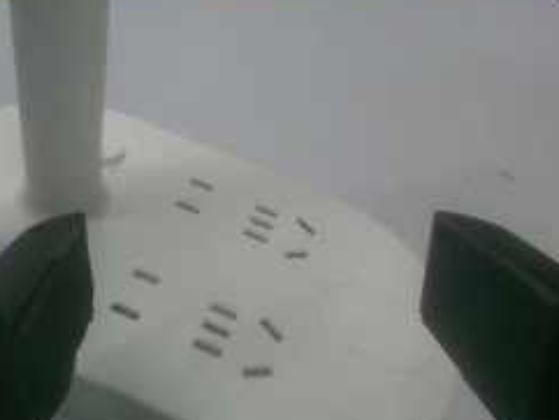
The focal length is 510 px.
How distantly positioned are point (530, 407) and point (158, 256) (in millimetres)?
100

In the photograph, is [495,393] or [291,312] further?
[291,312]

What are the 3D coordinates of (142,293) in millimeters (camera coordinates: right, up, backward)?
(-38, -23, -136)

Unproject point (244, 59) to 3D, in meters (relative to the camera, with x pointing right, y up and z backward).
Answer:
(-0.021, 0.088, -0.296)

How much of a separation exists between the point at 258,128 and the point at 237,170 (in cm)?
7.6

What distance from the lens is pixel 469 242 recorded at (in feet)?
0.300

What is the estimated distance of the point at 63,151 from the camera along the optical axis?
0.129 m

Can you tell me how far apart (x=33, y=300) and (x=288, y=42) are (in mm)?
287

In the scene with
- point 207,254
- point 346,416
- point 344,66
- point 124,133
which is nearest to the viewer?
point 346,416

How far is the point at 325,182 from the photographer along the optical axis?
0.790 feet

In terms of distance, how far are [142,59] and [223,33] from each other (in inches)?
2.54

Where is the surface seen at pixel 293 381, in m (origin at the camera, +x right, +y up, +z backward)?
(0.003, -0.045, -0.132)

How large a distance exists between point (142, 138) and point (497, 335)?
0.447ft

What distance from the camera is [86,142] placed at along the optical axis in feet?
0.428

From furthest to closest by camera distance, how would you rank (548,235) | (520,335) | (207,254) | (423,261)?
(548,235) → (423,261) → (207,254) → (520,335)

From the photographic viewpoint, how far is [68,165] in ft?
0.435

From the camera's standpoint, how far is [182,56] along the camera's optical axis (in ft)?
0.920

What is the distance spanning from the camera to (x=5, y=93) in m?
0.219

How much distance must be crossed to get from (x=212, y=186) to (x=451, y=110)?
20.1 centimetres

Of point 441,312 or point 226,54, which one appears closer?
point 441,312

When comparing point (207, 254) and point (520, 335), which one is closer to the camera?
point (520, 335)

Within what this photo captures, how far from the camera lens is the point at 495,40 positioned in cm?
41.9

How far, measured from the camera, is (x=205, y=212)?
16.4cm
